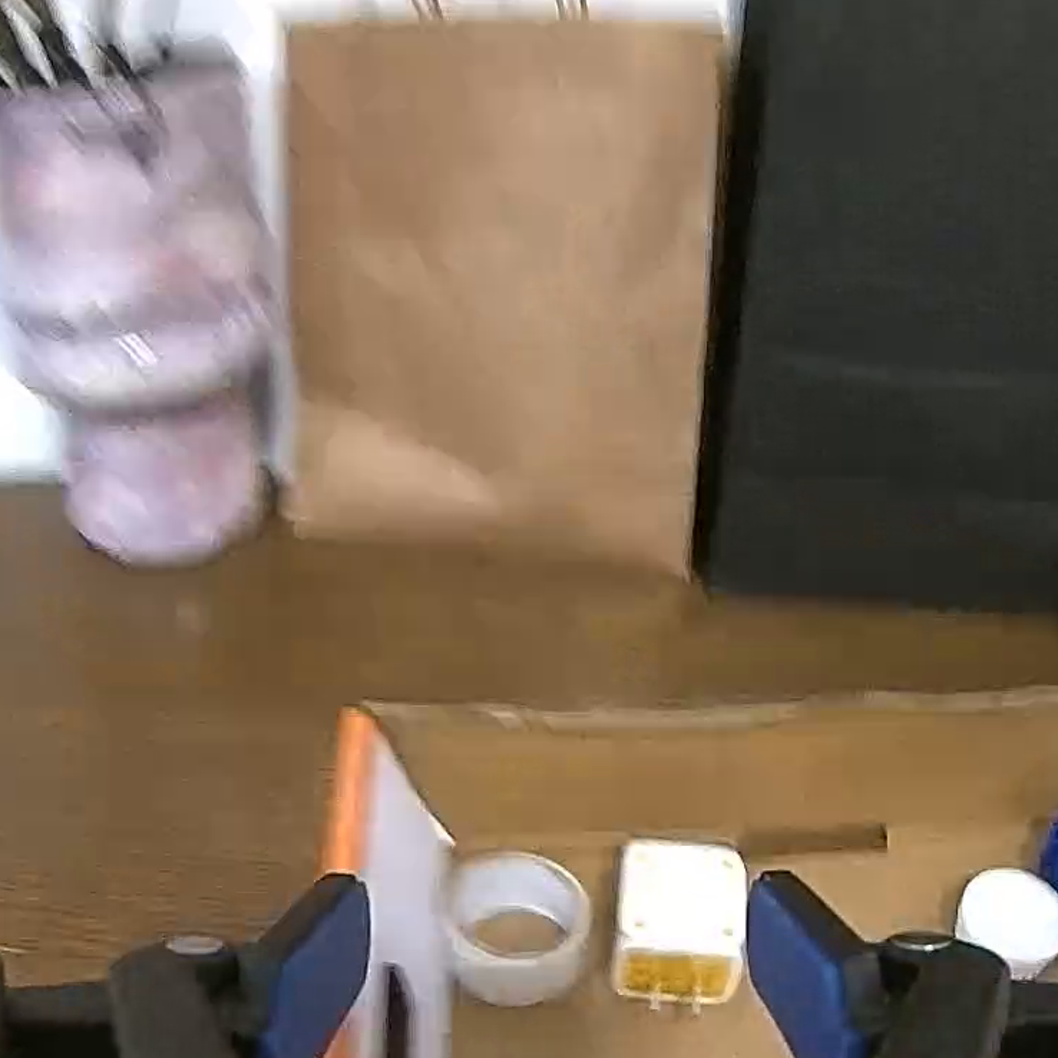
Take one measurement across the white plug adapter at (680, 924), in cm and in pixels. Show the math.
Real size ~ 5.3 cm
Edges: (675, 1004), (686, 842)
Size in pixels = sqrt((686 - 675)**2 + (1004 - 842)**2) = 162 px
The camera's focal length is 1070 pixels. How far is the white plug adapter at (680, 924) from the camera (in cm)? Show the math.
Depth = focal length * real size / size in pixels = 1070 * 5.3 / 162 = 35.0 cm
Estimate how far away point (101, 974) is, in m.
0.33
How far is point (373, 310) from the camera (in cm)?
49.9
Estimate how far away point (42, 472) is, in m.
0.60
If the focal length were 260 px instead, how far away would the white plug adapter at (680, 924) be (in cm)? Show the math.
Depth = focal length * real size / size in pixels = 260 * 5.3 / 162 = 8.5 cm
